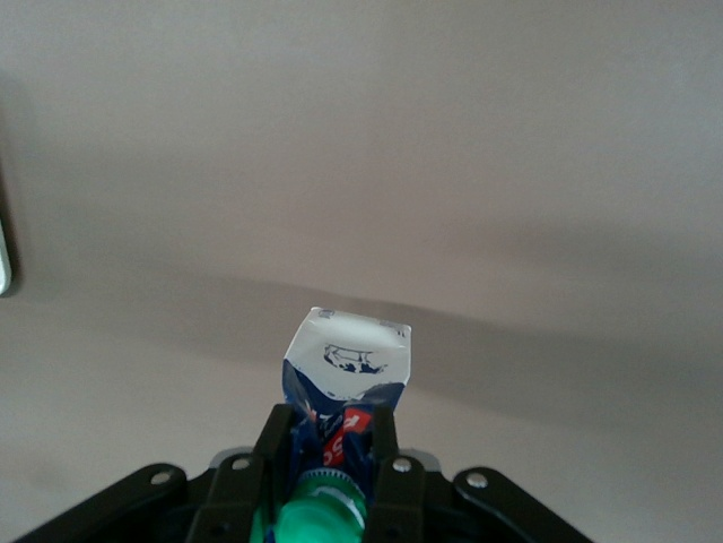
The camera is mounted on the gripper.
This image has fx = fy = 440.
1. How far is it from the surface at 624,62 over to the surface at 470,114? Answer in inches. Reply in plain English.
In the real scene, the surface at 624,62 and the surface at 470,114 are separated by 4.3 in, point to point.
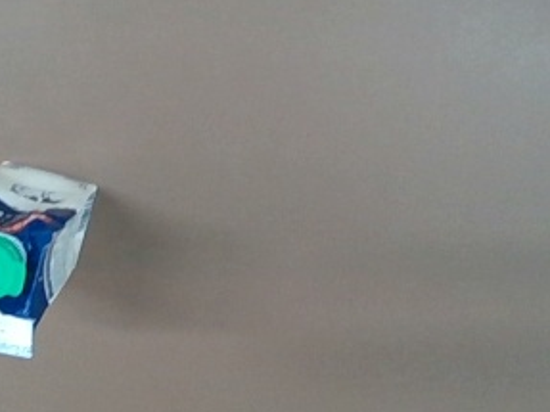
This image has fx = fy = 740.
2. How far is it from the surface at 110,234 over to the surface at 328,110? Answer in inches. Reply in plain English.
In the real scene, the surface at 110,234 and the surface at 328,110 are separated by 7.7 in, point to point.
